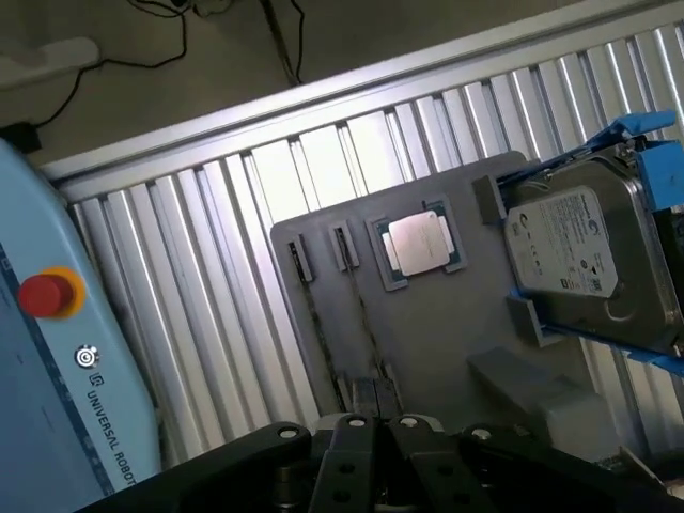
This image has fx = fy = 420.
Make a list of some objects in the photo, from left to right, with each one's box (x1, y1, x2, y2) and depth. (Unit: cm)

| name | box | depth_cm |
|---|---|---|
| white power strip | [0, 37, 99, 90] | 119.3 |
| blue plastic drive caddy | [499, 111, 684, 377] | 17.2 |
| silver hard drive | [504, 145, 683, 352] | 22.5 |

